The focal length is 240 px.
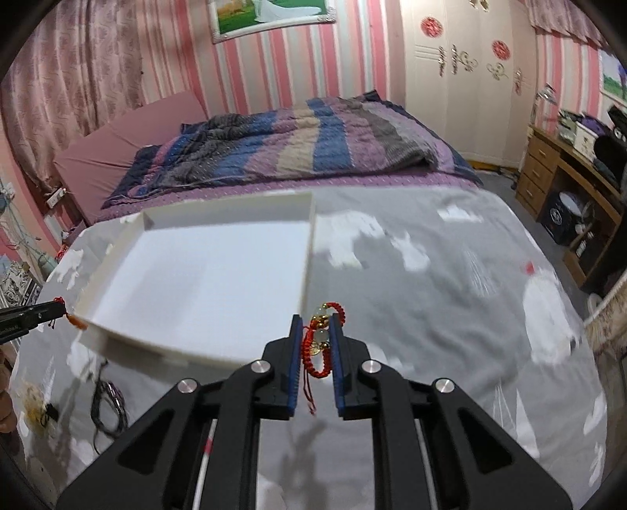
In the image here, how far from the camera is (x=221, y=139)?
1457mm

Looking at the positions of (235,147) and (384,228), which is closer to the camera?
(384,228)

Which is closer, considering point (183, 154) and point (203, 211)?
point (203, 211)

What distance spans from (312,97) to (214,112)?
3.928 ft

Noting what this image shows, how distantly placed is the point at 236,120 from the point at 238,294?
1.666 meters

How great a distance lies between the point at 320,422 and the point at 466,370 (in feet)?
0.446

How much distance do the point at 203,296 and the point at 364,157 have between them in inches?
35.48

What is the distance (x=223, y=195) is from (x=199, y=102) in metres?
2.277

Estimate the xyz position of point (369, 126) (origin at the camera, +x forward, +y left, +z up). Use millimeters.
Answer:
(1272, -332, 785)

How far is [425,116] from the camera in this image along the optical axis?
1.774 meters

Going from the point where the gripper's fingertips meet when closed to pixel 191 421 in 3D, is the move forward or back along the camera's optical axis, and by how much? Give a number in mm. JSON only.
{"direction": "back", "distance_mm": 82}

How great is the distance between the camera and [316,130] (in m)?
1.333

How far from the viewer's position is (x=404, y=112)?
1.656m

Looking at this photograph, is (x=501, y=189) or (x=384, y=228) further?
(x=501, y=189)

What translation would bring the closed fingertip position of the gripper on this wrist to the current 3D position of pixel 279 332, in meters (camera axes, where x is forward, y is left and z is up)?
(0.093, 0.034, -0.035)

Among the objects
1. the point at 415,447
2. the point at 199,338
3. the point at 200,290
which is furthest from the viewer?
the point at 200,290

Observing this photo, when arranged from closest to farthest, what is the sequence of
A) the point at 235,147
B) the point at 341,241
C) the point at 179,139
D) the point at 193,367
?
the point at 193,367
the point at 341,241
the point at 235,147
the point at 179,139

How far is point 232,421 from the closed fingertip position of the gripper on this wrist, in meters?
0.085

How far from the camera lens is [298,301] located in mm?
241

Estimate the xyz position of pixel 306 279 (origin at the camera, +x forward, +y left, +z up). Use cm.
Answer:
(25.4, 0.8, -2.2)

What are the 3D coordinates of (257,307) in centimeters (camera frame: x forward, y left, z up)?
(24.5, 5.9, -5.2)

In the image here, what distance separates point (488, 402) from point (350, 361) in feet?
0.599

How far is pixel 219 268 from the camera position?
289 millimetres

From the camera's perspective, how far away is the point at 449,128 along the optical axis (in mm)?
1810

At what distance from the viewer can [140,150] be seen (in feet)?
4.347

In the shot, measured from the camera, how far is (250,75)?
2.060 metres

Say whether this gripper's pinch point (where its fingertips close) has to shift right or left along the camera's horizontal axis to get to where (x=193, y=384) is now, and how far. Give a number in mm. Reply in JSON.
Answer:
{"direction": "left", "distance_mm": 37}
